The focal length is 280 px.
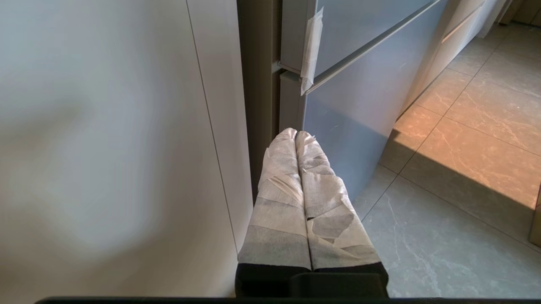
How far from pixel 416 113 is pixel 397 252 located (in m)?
0.925

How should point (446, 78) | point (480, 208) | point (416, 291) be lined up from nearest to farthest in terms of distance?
point (416, 291)
point (480, 208)
point (446, 78)

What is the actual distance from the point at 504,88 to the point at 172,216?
2270mm

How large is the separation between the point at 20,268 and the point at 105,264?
10.0cm

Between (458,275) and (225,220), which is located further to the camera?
(458,275)

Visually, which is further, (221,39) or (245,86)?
(245,86)

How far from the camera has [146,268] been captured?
1.455 feet

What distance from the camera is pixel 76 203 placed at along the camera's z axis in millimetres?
289

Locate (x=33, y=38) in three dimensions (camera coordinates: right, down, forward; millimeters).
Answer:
(-168, -83, 198)

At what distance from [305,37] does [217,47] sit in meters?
0.105

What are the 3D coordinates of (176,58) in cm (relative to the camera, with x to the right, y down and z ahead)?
(-9.8, -10.2, 29.3)

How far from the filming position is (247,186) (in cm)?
58.0

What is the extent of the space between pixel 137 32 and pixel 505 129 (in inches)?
77.35

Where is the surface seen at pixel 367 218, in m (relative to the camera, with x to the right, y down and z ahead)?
(0.421, 0.274, 1.172)

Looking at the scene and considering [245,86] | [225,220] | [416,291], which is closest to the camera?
[245,86]

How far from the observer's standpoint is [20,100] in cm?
20.9

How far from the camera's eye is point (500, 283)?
3.305ft

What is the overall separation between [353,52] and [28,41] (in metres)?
0.415

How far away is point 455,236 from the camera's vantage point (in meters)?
1.125

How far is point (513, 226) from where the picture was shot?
3.802 ft

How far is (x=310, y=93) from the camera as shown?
389mm

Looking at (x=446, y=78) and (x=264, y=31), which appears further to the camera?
(x=446, y=78)

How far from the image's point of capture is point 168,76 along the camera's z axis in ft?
0.979
